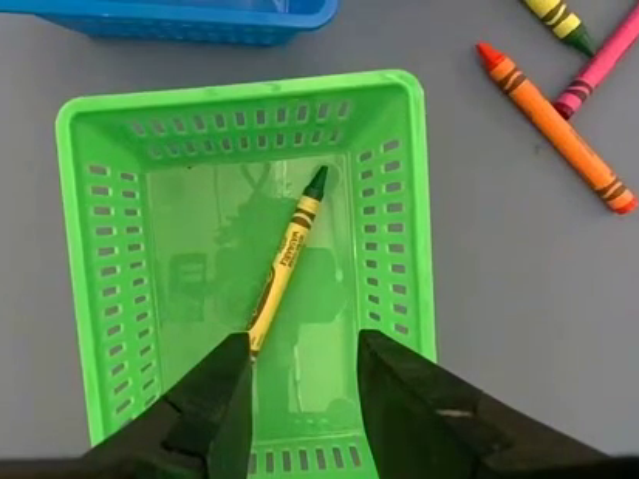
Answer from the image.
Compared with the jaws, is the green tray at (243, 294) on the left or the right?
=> Going by the photo, left.
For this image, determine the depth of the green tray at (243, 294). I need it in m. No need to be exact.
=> Its depth is about 0.21 m.
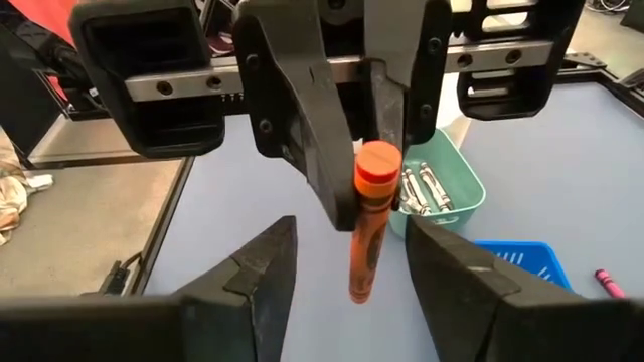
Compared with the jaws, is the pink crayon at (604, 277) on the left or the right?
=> Going by the photo, right.
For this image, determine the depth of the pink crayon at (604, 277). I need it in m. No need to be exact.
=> Its depth is about 0.32 m.
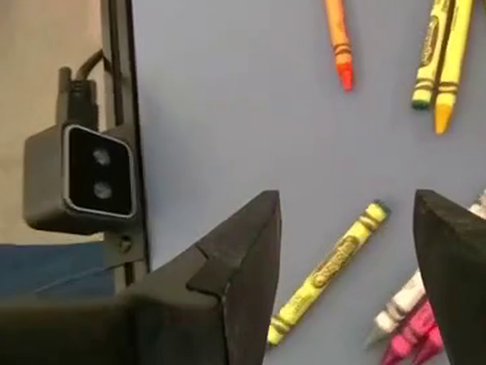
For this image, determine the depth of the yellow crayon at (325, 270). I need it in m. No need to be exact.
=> Its depth is about 0.19 m.
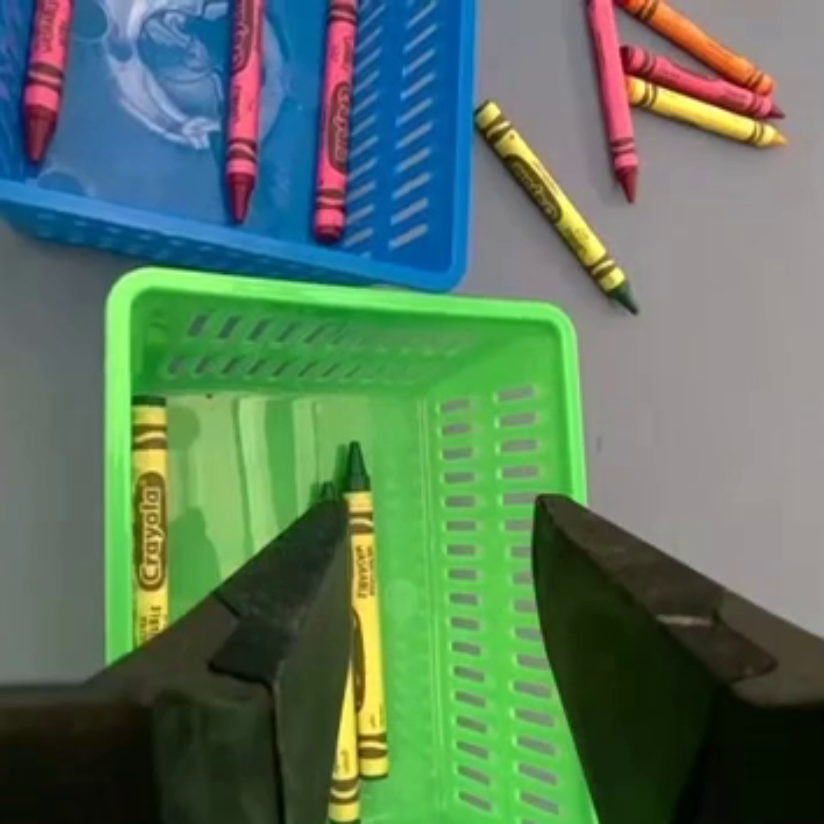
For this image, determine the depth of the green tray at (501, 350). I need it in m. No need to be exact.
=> Its depth is about 0.20 m.
